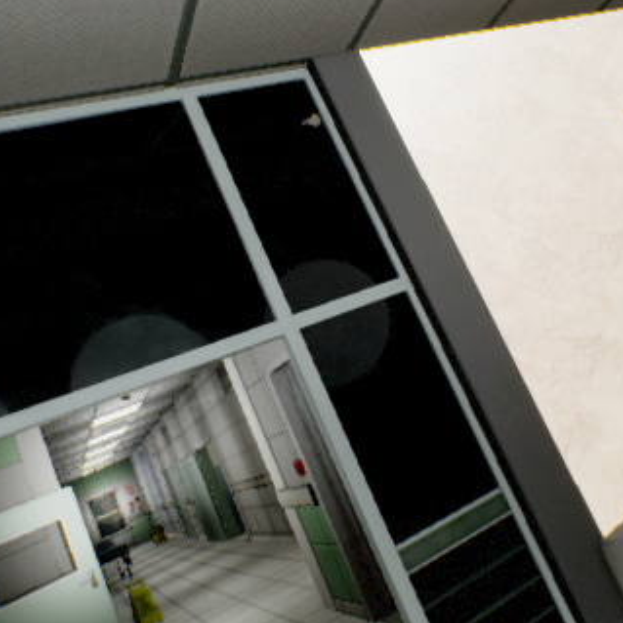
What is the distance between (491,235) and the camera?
10.9 feet

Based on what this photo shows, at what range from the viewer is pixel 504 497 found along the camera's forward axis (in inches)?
115

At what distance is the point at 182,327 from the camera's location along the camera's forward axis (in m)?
2.66

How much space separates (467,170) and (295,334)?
1403mm

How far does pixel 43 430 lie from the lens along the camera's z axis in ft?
34.4

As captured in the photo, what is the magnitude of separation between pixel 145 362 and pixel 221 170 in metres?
0.99

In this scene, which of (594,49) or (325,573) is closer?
(594,49)

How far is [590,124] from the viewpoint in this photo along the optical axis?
390 cm

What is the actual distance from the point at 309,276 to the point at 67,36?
1.41 m

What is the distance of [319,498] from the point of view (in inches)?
199

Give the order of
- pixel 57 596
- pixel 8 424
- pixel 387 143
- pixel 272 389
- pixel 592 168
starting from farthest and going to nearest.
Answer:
pixel 57 596 > pixel 272 389 > pixel 592 168 > pixel 387 143 > pixel 8 424

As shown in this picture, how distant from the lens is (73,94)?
2697mm

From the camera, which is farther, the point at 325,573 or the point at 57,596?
the point at 57,596

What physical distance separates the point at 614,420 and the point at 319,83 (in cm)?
229

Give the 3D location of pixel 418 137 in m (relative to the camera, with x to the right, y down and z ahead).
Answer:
(0.56, -0.93, 3.37)

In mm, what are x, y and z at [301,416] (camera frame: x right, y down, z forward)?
(-96, 872, 5171)

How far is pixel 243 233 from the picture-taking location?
9.41ft

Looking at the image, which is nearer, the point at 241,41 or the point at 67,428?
the point at 241,41

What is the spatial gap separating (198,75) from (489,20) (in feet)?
6.01

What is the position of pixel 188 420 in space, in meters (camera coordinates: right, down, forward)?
(-2.77, 2.43, 13.78)

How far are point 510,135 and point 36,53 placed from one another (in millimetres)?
2530

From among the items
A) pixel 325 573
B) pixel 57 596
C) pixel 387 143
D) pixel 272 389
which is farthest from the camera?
pixel 57 596

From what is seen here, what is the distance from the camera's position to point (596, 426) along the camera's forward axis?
317cm
